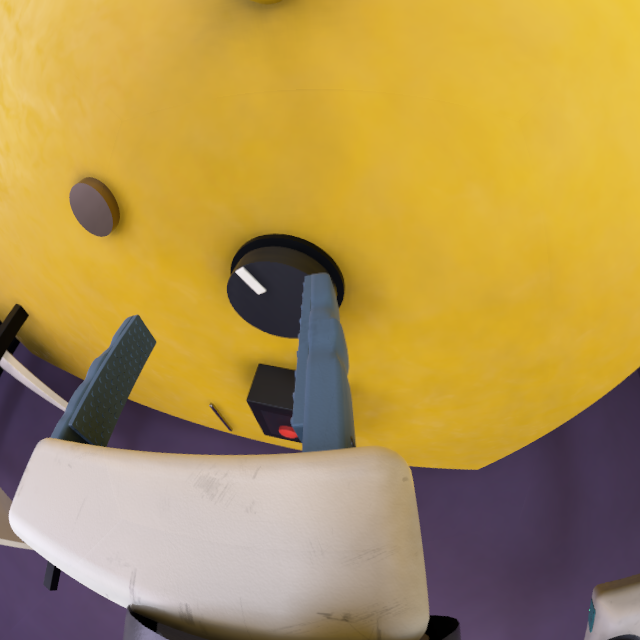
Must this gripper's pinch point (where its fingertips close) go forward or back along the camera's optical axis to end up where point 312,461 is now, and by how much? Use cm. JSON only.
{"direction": "back", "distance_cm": 8.4}

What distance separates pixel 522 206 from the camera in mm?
135

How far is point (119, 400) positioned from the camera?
0.12 meters

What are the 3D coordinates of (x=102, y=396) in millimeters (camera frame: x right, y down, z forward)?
(-100, 35, 107)

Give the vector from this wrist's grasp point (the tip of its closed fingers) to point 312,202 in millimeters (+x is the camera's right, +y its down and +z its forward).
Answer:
(1, -59, 31)

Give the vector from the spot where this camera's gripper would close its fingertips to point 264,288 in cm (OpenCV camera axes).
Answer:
(-3.2, -1.0, 6.0)

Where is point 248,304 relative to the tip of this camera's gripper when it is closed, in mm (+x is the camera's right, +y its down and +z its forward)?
(-48, 0, 79)

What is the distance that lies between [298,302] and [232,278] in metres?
0.05

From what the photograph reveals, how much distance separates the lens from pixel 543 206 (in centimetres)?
13.0

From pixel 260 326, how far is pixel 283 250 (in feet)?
0.24

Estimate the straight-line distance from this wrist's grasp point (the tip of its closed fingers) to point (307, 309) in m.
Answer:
0.03

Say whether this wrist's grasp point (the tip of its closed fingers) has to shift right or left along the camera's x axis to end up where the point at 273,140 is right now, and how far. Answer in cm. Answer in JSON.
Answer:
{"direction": "left", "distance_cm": 2.0}

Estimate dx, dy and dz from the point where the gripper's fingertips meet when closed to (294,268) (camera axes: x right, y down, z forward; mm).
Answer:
(-11, -20, 43)

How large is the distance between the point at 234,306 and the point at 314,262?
75mm

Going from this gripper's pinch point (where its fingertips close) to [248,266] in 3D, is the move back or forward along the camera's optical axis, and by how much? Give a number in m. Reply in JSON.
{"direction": "forward", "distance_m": 0.049}

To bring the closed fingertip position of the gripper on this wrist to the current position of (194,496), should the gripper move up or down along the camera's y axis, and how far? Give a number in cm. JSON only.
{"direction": "down", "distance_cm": 4.7}

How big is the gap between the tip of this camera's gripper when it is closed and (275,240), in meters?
0.07

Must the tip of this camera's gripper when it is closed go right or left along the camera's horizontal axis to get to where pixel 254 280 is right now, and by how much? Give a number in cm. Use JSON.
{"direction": "left", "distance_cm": 3.8}

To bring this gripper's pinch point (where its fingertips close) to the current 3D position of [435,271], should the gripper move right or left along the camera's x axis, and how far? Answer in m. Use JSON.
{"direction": "right", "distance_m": 0.084}

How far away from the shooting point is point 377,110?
0.12 m
